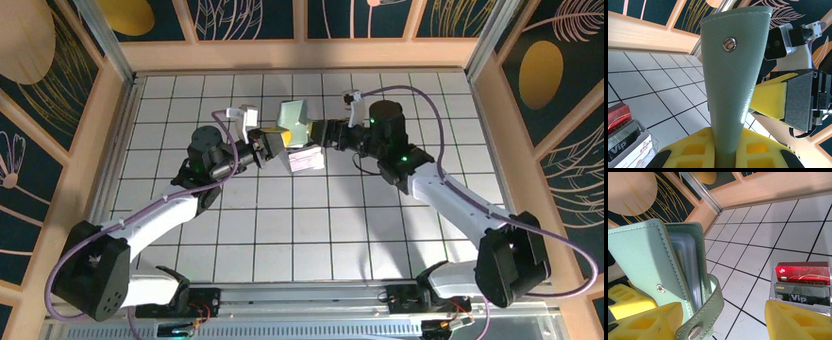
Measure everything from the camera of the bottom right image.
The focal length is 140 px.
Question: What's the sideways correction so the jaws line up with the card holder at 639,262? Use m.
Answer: Probably 0.063 metres to the left.

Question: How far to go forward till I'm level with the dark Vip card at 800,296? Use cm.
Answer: Roughly 12.7 centimetres ahead of the tips.

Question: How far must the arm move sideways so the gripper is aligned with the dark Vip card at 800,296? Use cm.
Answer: For the dark Vip card at 800,296: 14.7 centimetres to the right.

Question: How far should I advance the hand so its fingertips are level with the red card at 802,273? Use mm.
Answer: Approximately 146 millimetres.

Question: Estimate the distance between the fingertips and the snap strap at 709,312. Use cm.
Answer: Estimated at 1.0 centimetres.

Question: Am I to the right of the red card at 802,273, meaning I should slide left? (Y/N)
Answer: N

